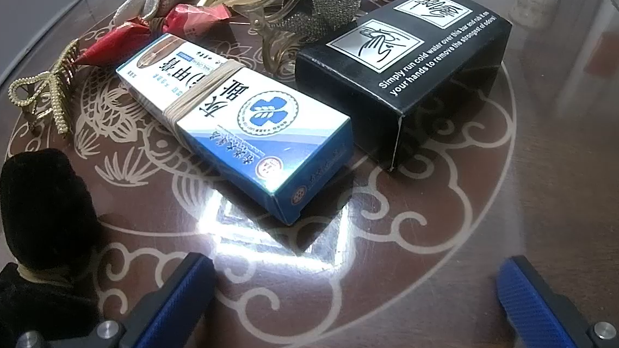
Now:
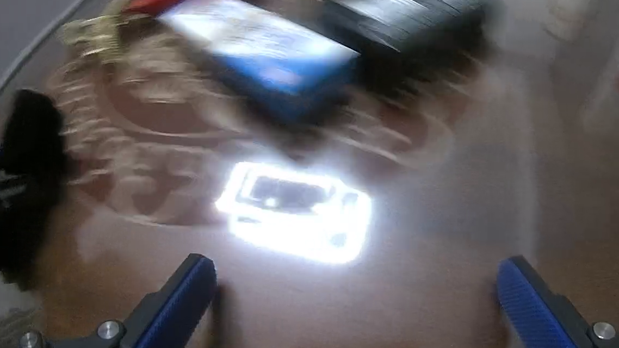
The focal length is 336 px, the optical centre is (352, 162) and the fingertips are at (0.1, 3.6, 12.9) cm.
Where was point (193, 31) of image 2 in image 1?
[151, 93]
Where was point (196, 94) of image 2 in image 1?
[163, 172]
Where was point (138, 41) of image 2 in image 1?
[91, 98]
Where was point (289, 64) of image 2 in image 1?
[274, 148]
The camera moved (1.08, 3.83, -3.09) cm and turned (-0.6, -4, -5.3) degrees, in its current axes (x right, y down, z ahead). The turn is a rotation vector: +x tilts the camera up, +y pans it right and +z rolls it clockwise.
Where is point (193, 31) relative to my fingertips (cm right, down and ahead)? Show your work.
Same point in image 1: (151, 93)
Lens distortion: too large to triangulate
Estimated depth ≈ 19.9 cm
Right of the camera ≈ -10.9 cm
Down from the camera ≈ -9.0 cm
From the fingertips = (right, down, depth) − fingertips = (-10.9, -9.0, 19.9) − (0.1, 3.6, 12.9) = (-11.0, -12.6, 7.0) cm
Between the fingers? no
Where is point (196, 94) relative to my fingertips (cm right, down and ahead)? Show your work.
Same point in image 1: (163, 172)
Lens distortion: too large to triangulate
Estimated depth ≈ 19.9 cm
Right of the camera ≈ -10.2 cm
Down from the camera ≈ -4.4 cm
From the fingertips = (right, down, depth) − fingertips = (-10.2, -4.4, 19.9) − (0.1, 3.6, 12.9) = (-10.3, -8.0, 7.0) cm
Between the fingers? no
